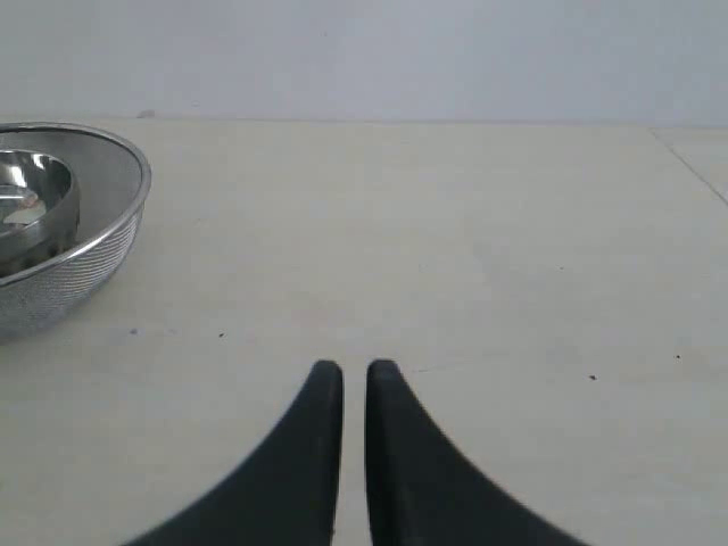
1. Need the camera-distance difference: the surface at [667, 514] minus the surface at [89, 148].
Roughly -16.7 cm.
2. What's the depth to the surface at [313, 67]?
Roughly 64.2 cm.
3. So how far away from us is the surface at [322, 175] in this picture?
Roughly 57.4 cm.
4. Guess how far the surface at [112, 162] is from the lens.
Roughly 43.7 cm.
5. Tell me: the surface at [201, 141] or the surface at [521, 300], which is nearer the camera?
The surface at [521, 300].
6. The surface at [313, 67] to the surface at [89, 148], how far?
Roughly 28.1 cm.
